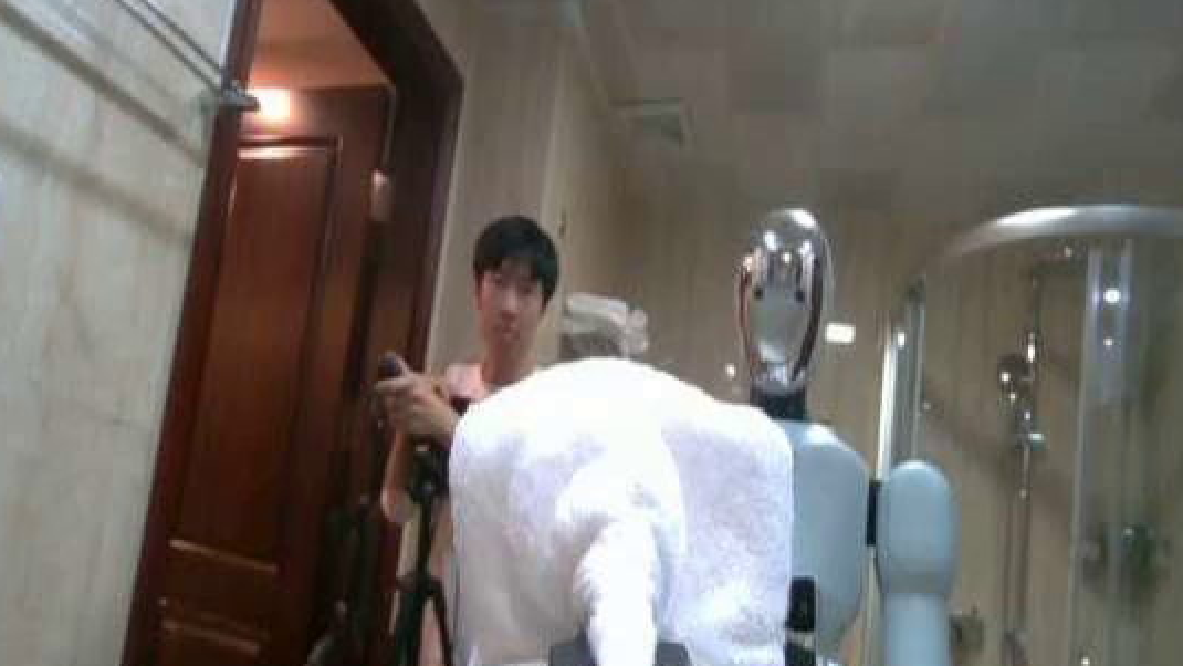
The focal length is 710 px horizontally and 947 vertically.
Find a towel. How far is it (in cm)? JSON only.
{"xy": [624, 505], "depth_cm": 18.7}
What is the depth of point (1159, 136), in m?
2.081
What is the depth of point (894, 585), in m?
0.911
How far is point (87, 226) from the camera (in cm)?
105.1
